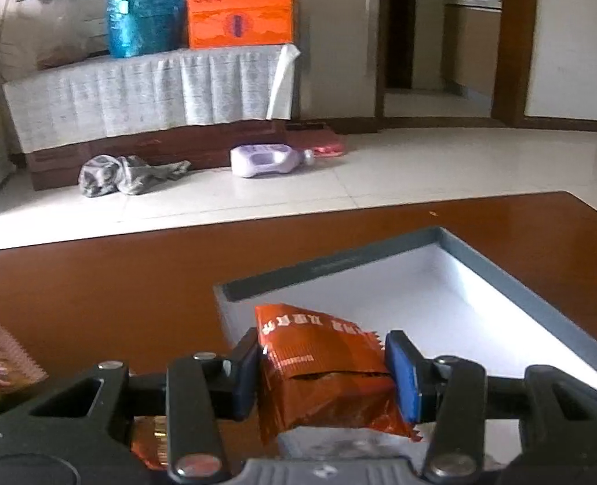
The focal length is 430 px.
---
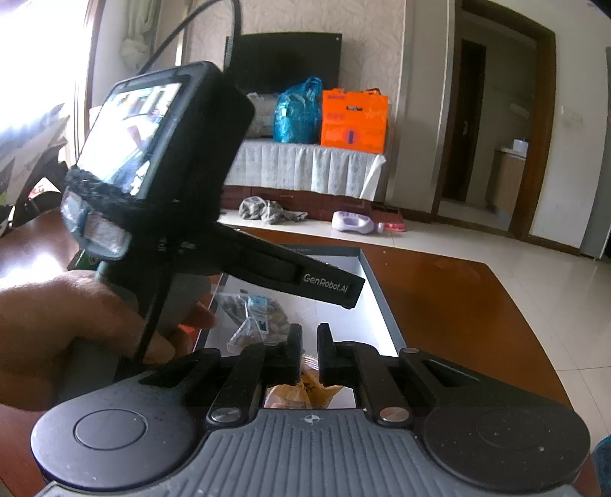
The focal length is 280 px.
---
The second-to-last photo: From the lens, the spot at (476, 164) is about 2.06 meters away.
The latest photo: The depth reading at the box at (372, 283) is 0.36 meters.
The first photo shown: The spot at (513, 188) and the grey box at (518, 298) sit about 1.76 meters from each other.
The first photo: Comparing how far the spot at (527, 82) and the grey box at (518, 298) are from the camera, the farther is the spot at (527, 82).
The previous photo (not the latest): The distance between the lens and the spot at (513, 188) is 1.81 meters.
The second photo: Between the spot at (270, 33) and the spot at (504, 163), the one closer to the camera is the spot at (270, 33).
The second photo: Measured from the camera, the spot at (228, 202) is 2.15 meters away.
